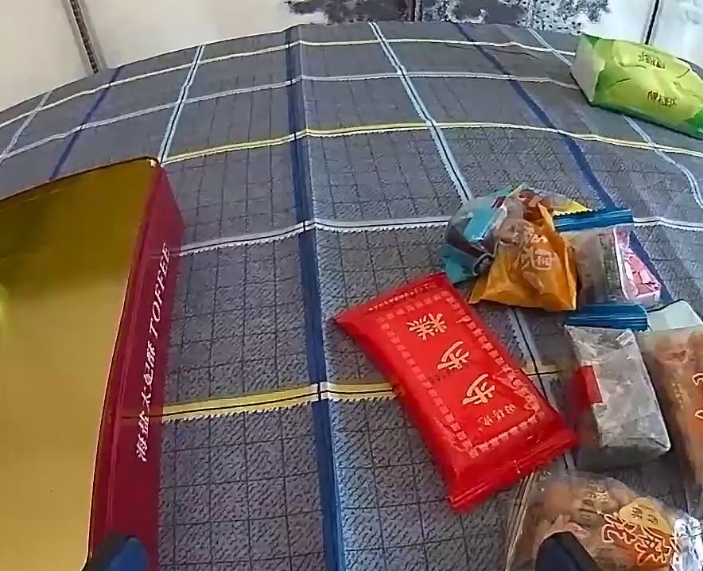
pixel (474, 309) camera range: 24.0 centimeters
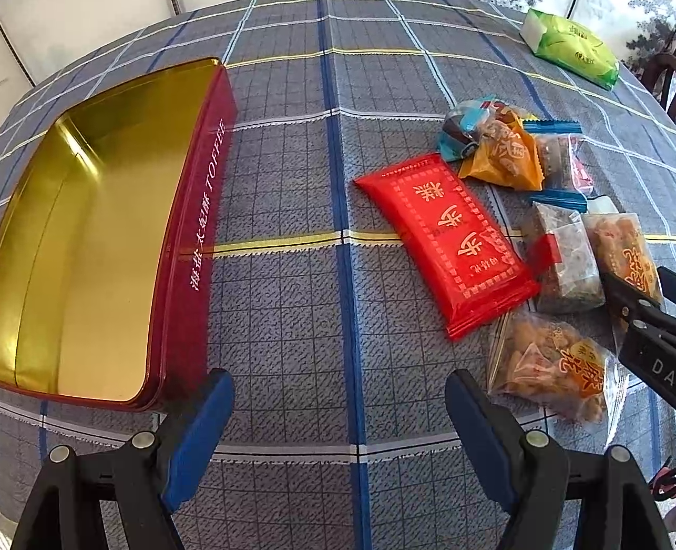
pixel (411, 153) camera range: 20.3 centimeters
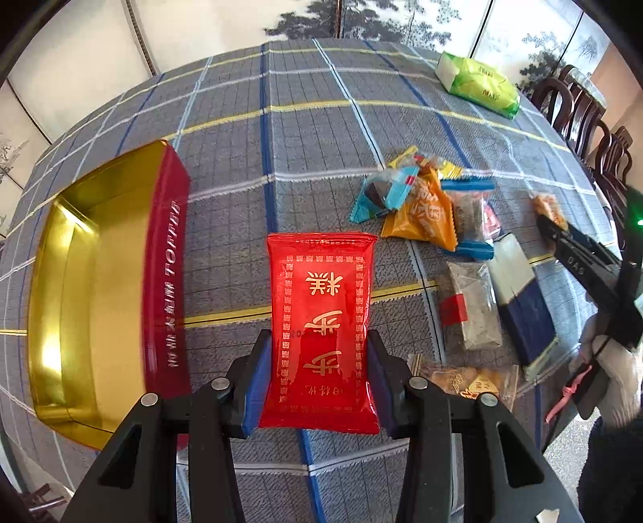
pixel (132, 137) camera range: 22.5 centimeters
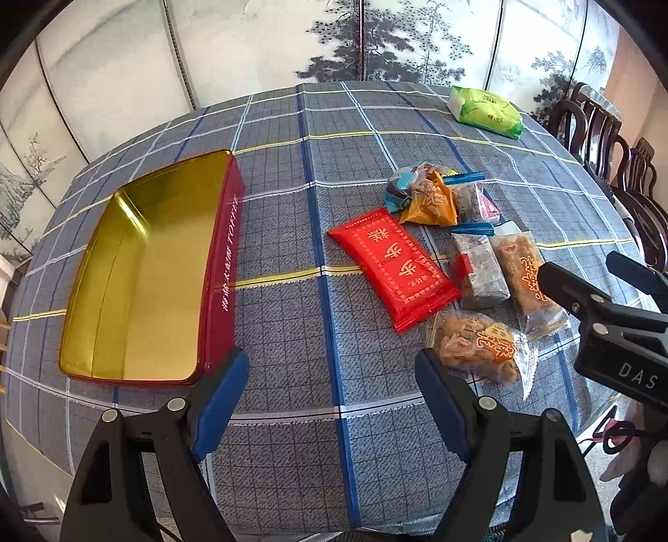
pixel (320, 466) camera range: 13.8 centimeters
